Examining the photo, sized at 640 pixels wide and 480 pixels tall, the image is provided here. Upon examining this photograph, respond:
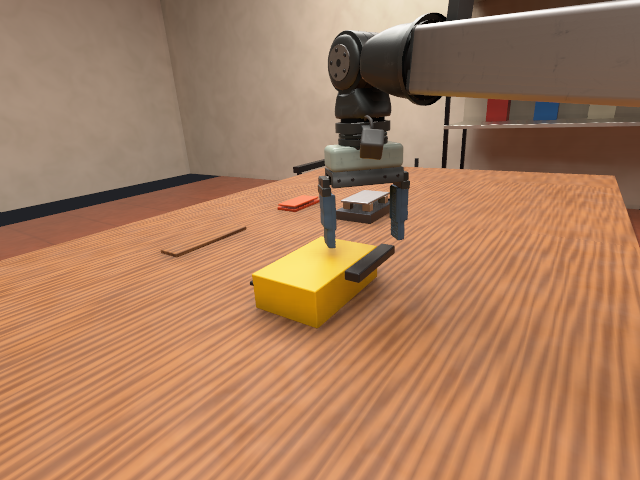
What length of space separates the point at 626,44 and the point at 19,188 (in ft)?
20.40

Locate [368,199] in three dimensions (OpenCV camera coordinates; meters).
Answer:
(0.109, -0.091, 0.815)

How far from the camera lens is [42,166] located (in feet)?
16.33

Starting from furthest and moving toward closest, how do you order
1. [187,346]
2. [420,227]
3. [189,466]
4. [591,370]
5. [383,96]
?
[420,227]
[383,96]
[187,346]
[591,370]
[189,466]

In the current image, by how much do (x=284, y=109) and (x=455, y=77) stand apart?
5269 mm

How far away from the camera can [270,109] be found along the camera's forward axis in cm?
538.8

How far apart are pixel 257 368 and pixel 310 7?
516.3cm

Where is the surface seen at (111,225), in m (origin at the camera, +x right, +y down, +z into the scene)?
(-2.194, -0.153, 3.821)

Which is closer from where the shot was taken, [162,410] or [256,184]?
[162,410]

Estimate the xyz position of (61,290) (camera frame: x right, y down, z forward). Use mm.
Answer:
(-401, 78, 563)

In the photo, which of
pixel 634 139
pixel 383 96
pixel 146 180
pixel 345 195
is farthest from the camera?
pixel 146 180

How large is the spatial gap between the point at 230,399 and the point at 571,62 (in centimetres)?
37.4

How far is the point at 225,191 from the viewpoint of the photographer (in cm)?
515.9

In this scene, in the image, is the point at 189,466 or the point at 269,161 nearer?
the point at 189,466

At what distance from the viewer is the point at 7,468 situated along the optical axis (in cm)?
27.6

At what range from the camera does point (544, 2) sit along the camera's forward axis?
10.340 feet

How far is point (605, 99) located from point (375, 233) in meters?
0.51

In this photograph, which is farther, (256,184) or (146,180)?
(146,180)

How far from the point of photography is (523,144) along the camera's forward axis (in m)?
3.72

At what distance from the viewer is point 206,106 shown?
20.087 feet

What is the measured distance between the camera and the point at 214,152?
6.37 metres

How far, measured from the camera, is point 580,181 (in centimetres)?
106.4

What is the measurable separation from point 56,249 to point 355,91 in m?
0.69
